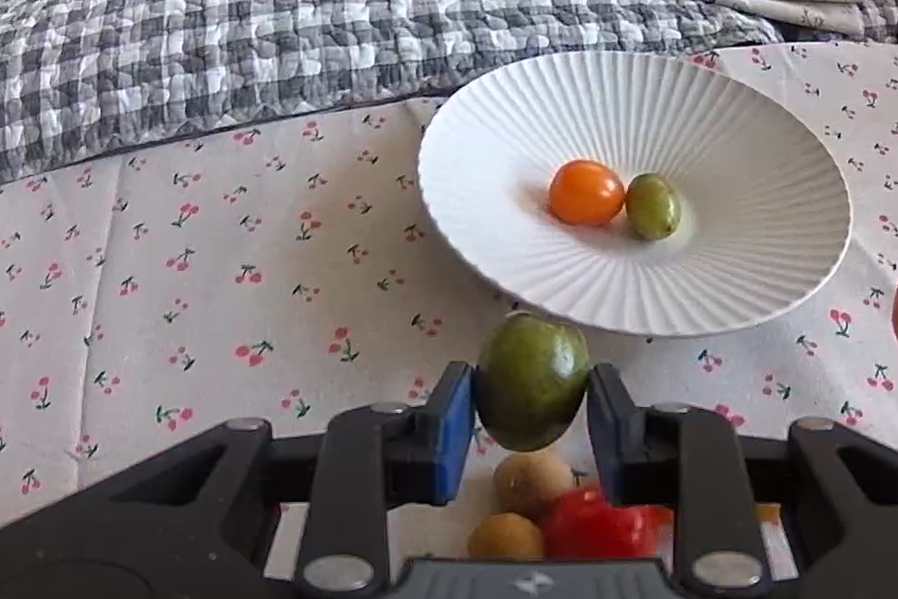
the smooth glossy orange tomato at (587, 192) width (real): 3.8 cm.
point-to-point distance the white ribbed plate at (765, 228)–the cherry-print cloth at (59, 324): 36.6 cm.
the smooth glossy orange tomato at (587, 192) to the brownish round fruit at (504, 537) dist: 17.5 cm.
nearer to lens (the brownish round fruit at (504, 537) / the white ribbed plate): The brownish round fruit.
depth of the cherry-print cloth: 27.3 cm.
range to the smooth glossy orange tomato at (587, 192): 32.5 cm.
